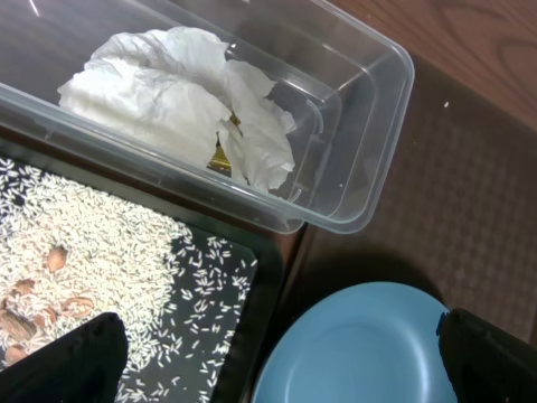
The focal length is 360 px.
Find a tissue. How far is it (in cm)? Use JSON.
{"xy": [159, 87], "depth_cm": 22.1}
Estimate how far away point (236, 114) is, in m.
0.25
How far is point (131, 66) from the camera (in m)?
0.22
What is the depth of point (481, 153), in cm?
38.8
